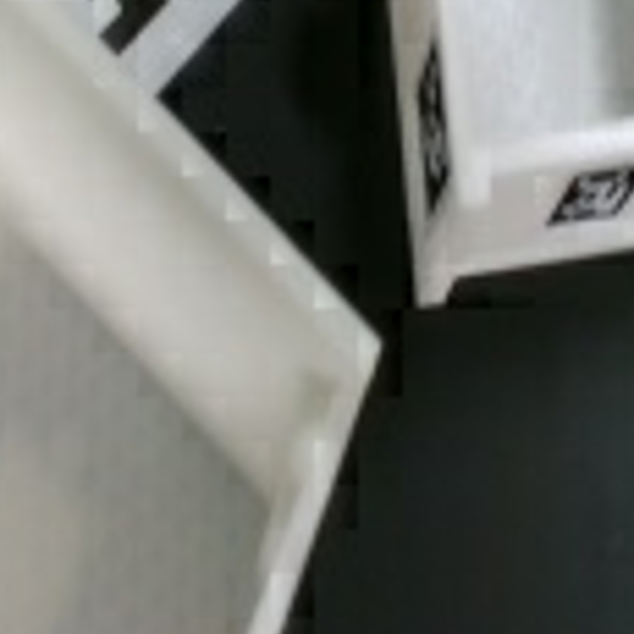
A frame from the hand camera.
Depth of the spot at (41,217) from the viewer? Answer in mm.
218 millimeters
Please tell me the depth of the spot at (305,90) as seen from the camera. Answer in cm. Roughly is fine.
25 centimeters
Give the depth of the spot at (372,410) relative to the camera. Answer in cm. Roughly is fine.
23 centimeters
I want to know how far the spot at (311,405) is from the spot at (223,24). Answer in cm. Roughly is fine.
11 centimeters
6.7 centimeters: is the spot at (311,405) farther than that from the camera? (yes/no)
Yes
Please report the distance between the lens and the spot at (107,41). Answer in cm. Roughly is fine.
24 centimeters
